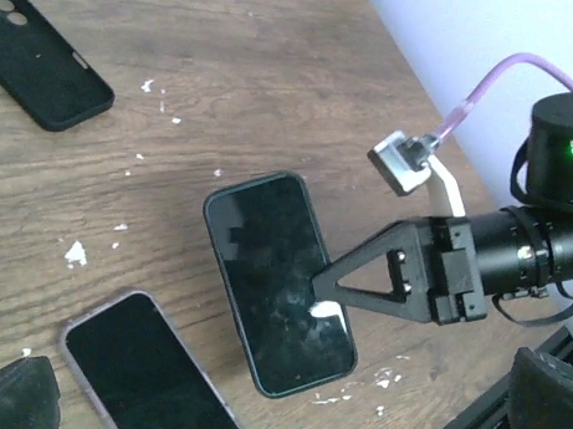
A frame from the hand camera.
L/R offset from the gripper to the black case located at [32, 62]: left by 8 inches
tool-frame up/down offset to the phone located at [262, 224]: down by 3 inches
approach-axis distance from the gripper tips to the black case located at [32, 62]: 14 inches
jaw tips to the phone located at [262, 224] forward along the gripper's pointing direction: 9 inches
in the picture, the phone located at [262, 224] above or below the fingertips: above
